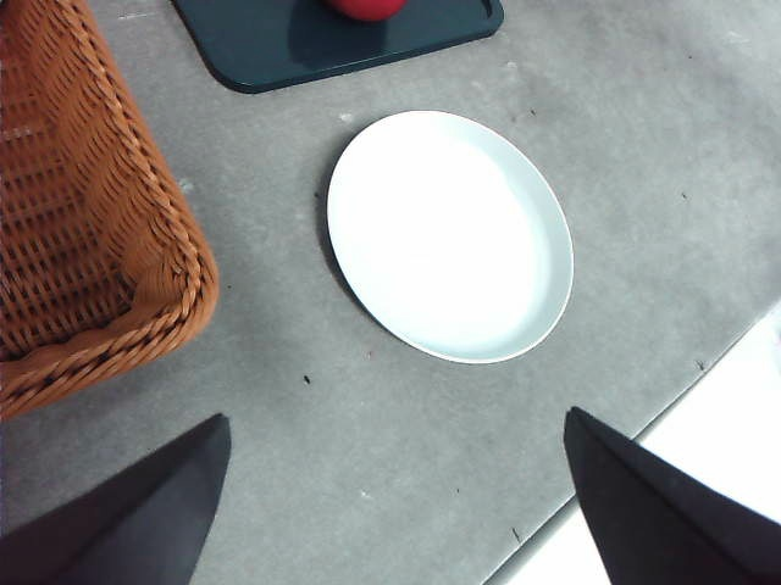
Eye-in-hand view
Can the camera see the basket right now? True or false? true
